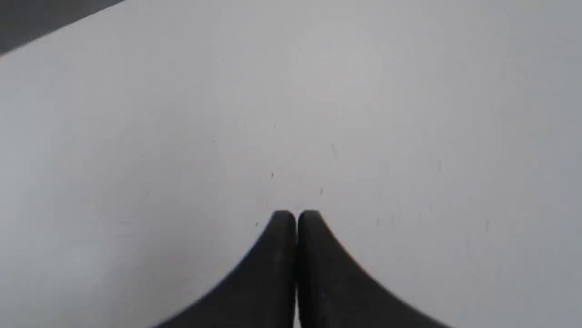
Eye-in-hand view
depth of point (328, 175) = 25 cm
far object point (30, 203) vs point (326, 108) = point (30, 203)
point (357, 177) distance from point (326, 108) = 5 cm
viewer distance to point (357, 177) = 24 cm
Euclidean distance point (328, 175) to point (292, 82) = 7 cm
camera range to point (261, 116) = 28 cm
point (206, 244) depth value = 26 cm
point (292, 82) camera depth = 28 cm
